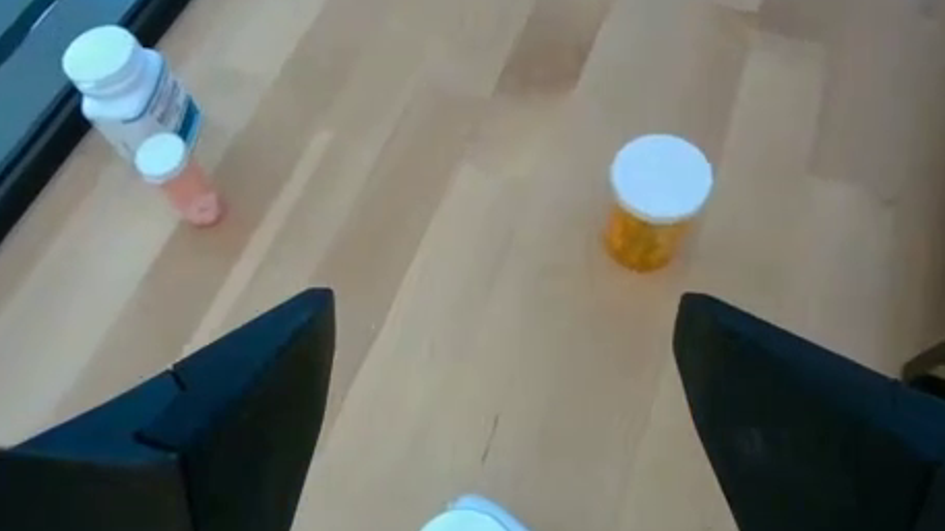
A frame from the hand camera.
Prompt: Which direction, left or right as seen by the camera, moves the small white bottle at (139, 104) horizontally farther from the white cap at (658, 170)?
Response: left

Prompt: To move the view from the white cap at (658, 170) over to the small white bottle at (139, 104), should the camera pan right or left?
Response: left

